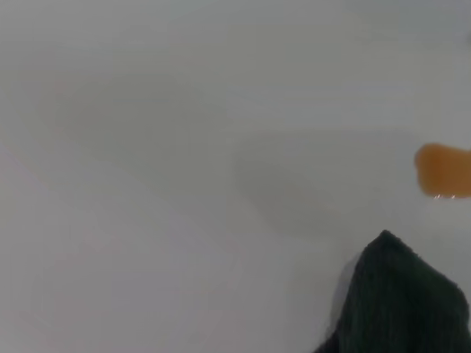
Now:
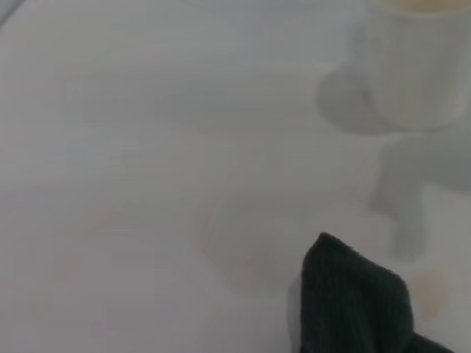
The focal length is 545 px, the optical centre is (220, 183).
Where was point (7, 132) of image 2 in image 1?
out of view
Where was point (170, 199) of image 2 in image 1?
[302, 27]
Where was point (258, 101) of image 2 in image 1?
out of view
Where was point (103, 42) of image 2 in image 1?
out of view
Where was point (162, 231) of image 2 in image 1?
[292, 50]
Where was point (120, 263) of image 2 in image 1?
[252, 67]
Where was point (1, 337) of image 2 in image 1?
[146, 99]
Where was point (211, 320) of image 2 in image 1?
[326, 121]
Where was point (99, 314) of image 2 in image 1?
[230, 100]
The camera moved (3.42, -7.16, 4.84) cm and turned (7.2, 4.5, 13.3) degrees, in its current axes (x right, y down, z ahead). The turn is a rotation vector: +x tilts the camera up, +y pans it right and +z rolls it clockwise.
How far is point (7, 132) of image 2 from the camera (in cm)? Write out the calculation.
Same point in image 1: out of view, so can't triangulate
Depth by eye ≈ 38.4 cm
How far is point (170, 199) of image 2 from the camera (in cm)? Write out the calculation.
Same point in image 1: (302, 27)
Lens distortion: small
With the camera's turn undone = (302, 27) rotated by (-7.2, -4.5, -13.3) degrees = (228, 90)
Disparity in y = 90 - 199 = -109 px
Pixels from centre = 90 - 183 = -93 px
Depth = (focal length · move down - pixels from centre · move ahead) / disparity = (545 · (-7.16) - (-93) · 4.84) / (-109) = (-3902.2 - (-450.12)) / (-109) = -3452.08 / (-109) = 31.7 cm
